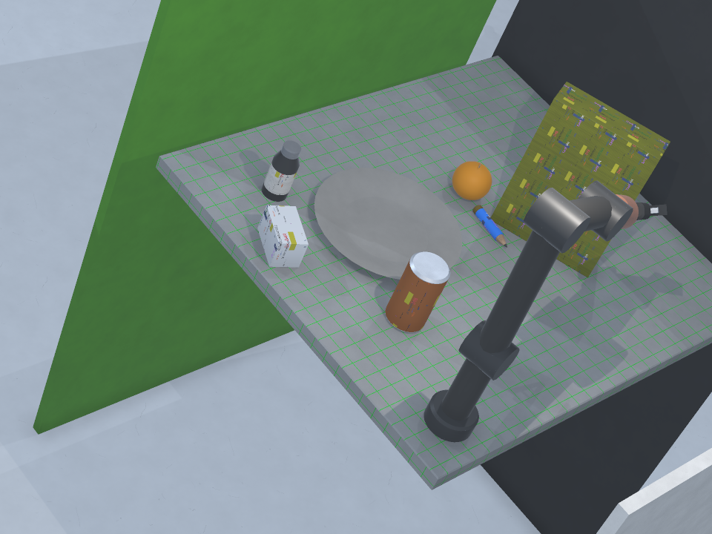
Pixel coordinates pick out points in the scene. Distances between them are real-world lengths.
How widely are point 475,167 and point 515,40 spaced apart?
1.408ft

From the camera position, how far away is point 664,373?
3.074m

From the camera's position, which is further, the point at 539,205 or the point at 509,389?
the point at 509,389

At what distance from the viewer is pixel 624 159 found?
2621mm

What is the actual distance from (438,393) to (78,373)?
0.970m

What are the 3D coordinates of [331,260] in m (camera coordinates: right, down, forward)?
(-0.038, -0.010, 2.605)

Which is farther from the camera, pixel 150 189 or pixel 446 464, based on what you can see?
pixel 150 189

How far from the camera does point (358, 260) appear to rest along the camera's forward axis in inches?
102.37

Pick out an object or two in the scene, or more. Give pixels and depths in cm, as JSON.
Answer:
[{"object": "box", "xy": [282, 236], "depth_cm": 252.6}, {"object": "marker", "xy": [489, 225], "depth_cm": 276.9}]

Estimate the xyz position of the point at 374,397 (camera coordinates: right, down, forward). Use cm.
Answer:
(2.8, 19.3, 243.0)

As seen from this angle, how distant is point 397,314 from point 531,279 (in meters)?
0.393

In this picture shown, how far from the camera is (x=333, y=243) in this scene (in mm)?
2605

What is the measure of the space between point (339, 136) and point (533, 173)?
35.1cm

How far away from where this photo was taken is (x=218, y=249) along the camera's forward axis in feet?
10.322

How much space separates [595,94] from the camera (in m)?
3.005

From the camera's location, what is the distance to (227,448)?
3343 mm

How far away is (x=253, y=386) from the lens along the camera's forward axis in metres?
3.483

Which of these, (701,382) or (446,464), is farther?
(701,382)
